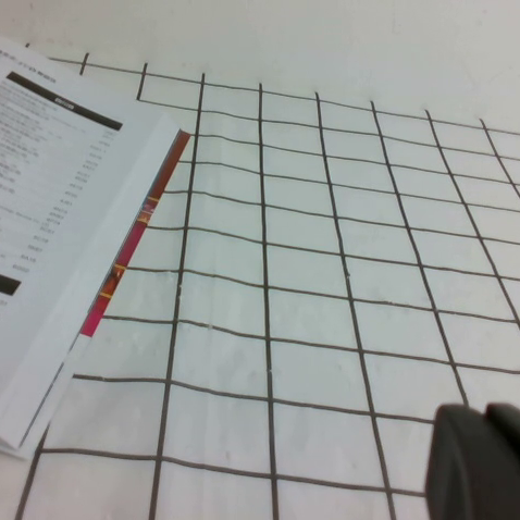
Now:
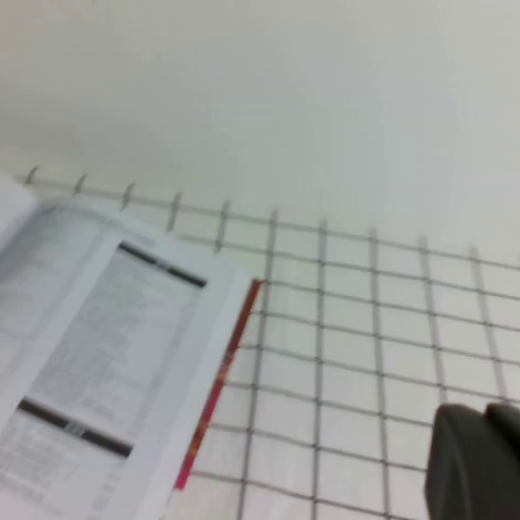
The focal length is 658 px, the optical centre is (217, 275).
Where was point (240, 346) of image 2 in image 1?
[167, 191]
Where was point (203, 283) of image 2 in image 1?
[118, 125]
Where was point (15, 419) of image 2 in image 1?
out of view
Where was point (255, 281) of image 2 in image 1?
[182, 132]
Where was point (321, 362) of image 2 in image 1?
[265, 206]
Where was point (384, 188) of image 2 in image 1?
[327, 34]
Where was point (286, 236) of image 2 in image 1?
[217, 95]
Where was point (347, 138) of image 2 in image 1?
out of view
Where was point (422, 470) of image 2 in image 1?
[397, 304]
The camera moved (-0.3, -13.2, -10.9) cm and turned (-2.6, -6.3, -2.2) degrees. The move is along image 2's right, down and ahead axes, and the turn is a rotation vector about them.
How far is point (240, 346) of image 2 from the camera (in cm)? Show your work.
Same point in image 1: (167, 191)
Lens distortion: small
Without the rotation = (167, 191) rotated by (2.6, 6.3, 2.2) degrees = (243, 160)
Disparity in y = 160 − 346 = -186 px
Pixels from centre = 160 − 275 = -115 px
Depth = (focal length × move down − pixels from centre × move ahead) ÷ disparity = (658 × (-13.2) − (-115) × (-10.9)) ÷ (-186) = (-8685.6 − 1253.5) ÷ (-186) = -9939.1 ÷ (-186) = 53.4 cm
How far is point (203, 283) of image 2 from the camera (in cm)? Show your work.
Same point in image 1: (118, 125)
Lens distortion: small
Without the rotation = (118, 125) rotated by (2.6, 6.3, 2.2) degrees = (197, 93)
Disparity in y = 93 − 283 = -190 px
Pixels from centre = 93 − 275 = -182 px
Depth = (focal length × move down − pixels from centre × move ahead) ÷ disparity = (658 × (-13.2) − (-182) × (-10.9)) ÷ (-190) = (-8685.6 − 1983.8) ÷ (-190) = -10669.4 ÷ (-190) = 56.2 cm
